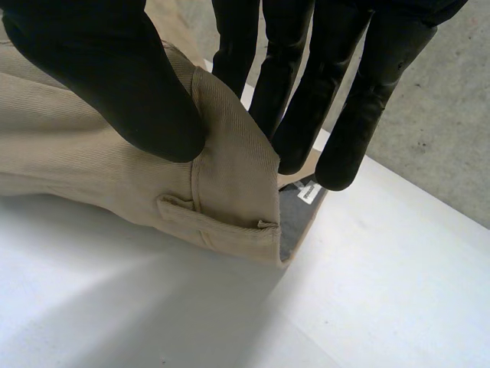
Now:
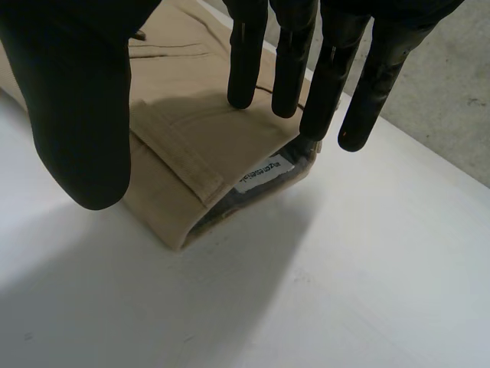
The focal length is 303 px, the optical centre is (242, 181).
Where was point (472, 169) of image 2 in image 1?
out of view
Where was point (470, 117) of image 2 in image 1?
out of view
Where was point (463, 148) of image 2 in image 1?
out of view
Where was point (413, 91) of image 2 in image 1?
[477, 179]
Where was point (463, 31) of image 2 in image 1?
out of view
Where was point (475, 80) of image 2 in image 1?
out of view
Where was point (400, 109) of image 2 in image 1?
[464, 195]
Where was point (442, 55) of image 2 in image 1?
out of view
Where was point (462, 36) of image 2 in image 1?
out of view
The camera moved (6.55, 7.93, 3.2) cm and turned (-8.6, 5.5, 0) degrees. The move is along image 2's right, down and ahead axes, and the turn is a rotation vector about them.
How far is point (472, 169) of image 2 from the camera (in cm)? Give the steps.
Match in image 1: out of view, so can't triangulate
Depth by eye ≈ 57.0 cm
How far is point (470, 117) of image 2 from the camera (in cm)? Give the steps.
Match in image 1: out of view, so can't triangulate
Depth by eye ≈ 54.4 cm
